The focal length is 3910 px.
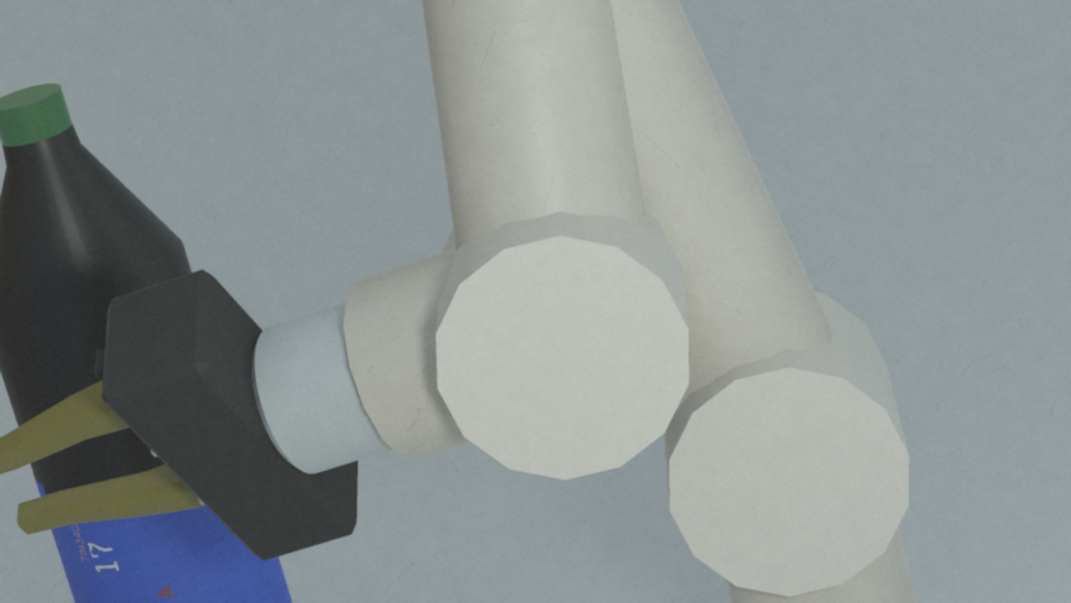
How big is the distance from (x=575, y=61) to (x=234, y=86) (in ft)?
4.883

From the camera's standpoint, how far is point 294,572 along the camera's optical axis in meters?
1.894

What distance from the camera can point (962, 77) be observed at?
2382 mm

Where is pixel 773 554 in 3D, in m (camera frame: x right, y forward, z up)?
(0.087, 1.429, -0.092)

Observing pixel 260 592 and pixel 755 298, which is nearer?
pixel 755 298

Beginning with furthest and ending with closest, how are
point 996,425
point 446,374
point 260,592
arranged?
point 996,425 → point 260,592 → point 446,374

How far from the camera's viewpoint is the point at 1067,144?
86.87 inches

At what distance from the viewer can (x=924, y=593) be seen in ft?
5.506

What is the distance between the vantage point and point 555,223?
1.348 metres

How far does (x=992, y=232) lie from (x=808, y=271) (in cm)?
10.1

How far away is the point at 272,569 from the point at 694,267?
0.319m

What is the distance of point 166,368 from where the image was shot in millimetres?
1383

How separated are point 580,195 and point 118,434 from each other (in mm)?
314

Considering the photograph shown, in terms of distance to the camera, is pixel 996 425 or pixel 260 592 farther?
pixel 996 425

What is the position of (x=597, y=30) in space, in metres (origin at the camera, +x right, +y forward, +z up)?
(0.022, 1.372, 0.095)

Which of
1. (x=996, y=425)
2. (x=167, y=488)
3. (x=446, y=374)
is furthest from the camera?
(x=996, y=425)

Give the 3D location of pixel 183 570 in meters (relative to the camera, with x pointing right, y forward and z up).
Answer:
(-0.145, 1.617, -0.111)

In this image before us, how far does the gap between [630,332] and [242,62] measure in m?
1.583

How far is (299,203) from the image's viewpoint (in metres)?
2.499

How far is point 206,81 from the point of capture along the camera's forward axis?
2.869 meters

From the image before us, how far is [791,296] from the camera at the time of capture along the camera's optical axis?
1.428 metres

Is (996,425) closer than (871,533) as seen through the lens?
No

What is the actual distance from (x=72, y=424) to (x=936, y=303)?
69.8 centimetres
